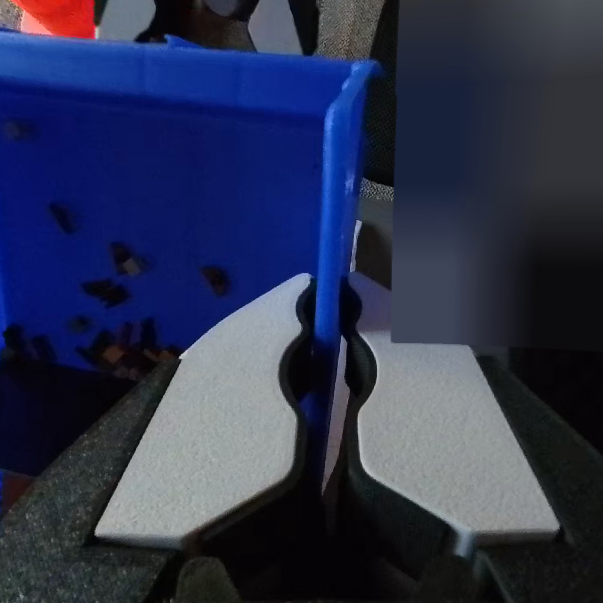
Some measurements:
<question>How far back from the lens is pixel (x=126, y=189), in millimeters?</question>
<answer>221 millimeters</answer>
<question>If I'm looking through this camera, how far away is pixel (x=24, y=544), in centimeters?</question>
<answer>6.5 centimeters</answer>
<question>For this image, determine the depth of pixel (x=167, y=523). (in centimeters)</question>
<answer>6.6 centimeters</answer>
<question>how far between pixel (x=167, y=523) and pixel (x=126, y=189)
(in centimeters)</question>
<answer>18.5 centimeters</answer>
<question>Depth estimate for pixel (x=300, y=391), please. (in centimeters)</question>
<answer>10.4 centimeters</answer>
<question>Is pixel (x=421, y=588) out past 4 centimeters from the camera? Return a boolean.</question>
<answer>true</answer>
